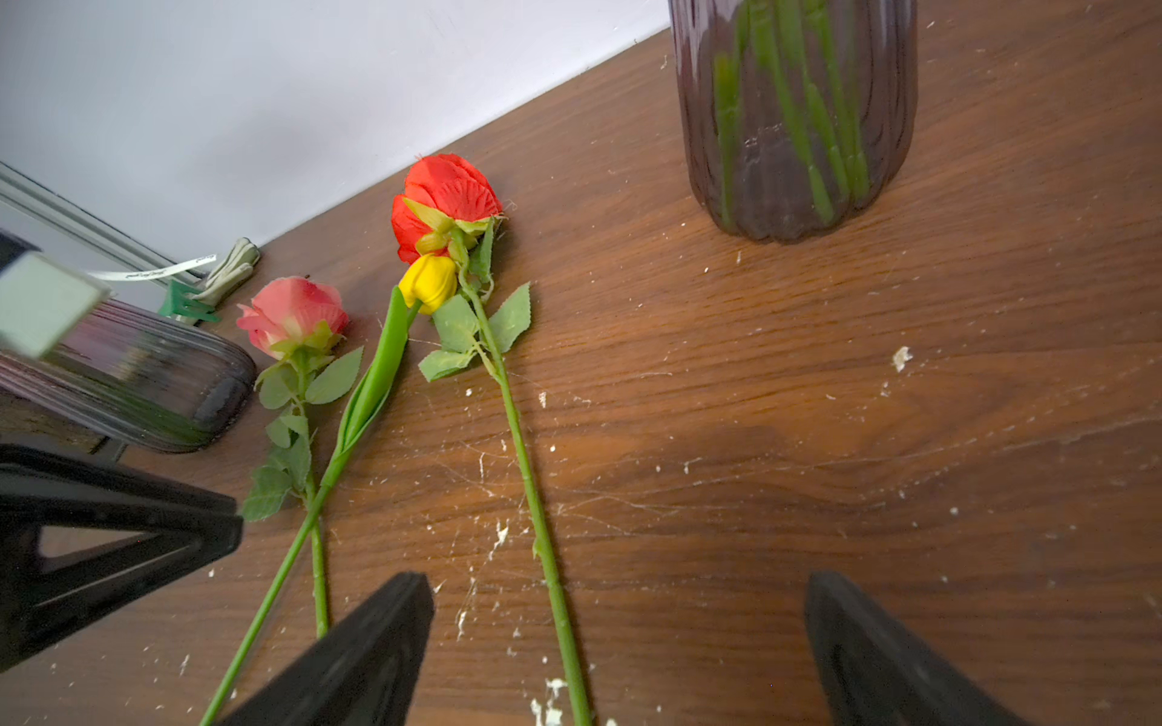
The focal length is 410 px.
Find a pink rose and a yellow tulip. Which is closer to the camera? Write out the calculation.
Pink rose: pixel (296, 306), depth ≈ 33.2 cm
Yellow tulip: pixel (430, 278), depth ≈ 30.1 cm
Comparison: 30.1 < 33.2
Closer: yellow tulip
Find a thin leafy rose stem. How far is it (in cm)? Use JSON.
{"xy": [575, 676], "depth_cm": 15.3}
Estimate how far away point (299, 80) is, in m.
0.46
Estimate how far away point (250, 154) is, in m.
0.53
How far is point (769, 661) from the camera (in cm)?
13.3
